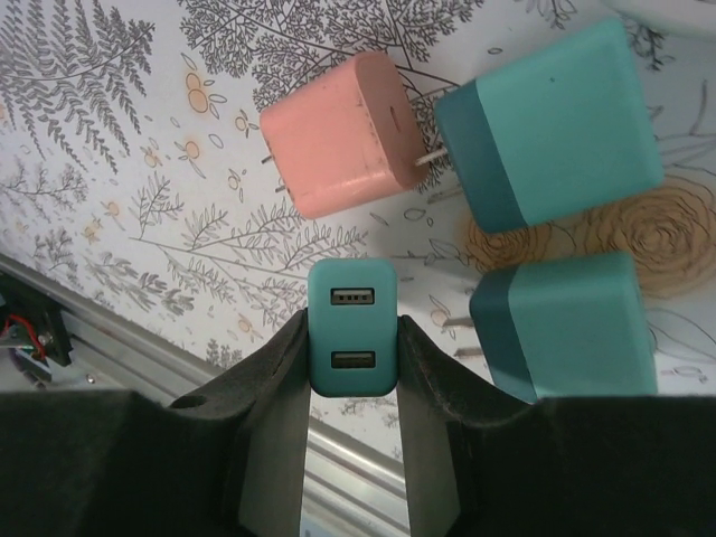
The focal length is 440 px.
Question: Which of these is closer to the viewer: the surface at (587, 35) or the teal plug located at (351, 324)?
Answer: The surface at (587, 35)

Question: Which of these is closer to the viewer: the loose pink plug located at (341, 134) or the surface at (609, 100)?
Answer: The surface at (609, 100)

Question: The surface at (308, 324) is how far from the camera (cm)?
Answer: Approx. 12.8cm

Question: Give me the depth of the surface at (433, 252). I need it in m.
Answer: Approx. 0.165m

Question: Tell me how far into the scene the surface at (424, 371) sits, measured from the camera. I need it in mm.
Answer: Approx. 94mm

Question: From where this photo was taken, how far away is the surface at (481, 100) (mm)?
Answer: Approx. 108mm

